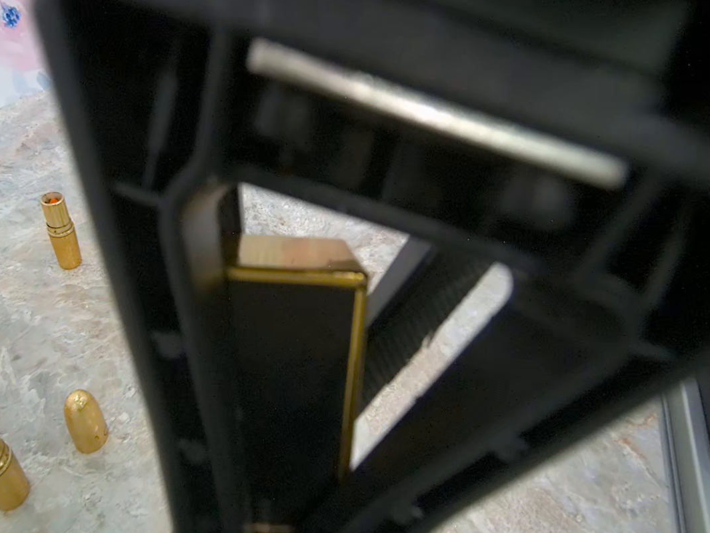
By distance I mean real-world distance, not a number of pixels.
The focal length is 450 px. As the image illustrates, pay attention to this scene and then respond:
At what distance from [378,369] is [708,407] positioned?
13.43 inches

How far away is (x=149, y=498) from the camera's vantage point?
0.229m

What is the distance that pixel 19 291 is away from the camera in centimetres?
30.5

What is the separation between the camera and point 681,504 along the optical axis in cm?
29.9

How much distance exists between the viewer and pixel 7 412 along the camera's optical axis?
9.53 inches

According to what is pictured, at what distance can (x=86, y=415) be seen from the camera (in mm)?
224

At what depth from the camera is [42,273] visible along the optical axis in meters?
0.322

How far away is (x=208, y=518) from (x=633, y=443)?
0.330m

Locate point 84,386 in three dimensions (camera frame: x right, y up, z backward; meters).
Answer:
(-0.175, -0.073, -0.265)

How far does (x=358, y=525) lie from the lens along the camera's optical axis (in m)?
0.058

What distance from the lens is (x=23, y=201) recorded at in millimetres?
375

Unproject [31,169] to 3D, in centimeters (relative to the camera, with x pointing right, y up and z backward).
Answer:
(-33.6, 9.4, -40.9)

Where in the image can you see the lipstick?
(292, 373)
